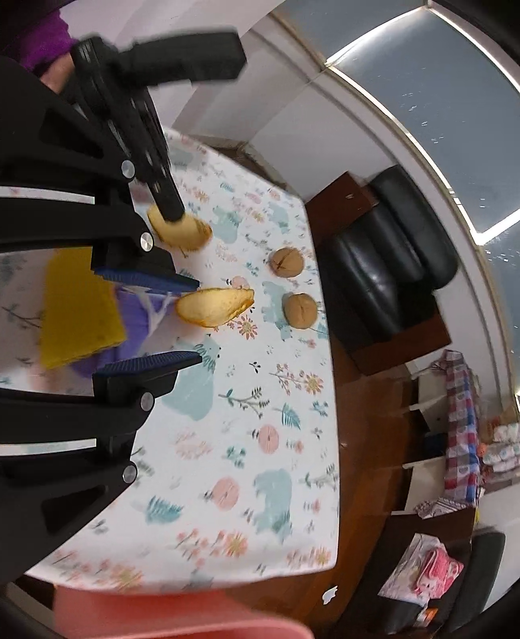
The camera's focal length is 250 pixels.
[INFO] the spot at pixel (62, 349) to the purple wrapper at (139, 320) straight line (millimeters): 50
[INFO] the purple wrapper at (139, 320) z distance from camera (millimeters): 134
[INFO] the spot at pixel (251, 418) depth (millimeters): 181
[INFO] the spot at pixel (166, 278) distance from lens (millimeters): 90
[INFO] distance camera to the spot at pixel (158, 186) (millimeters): 156
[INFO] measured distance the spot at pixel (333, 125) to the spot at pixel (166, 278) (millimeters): 1801
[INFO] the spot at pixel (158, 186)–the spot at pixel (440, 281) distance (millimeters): 1629
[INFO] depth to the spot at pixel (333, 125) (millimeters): 1208
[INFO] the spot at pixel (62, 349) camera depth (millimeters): 96
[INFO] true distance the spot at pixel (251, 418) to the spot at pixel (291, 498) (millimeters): 80
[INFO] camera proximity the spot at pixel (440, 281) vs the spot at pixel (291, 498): spot at pixel (291, 498)
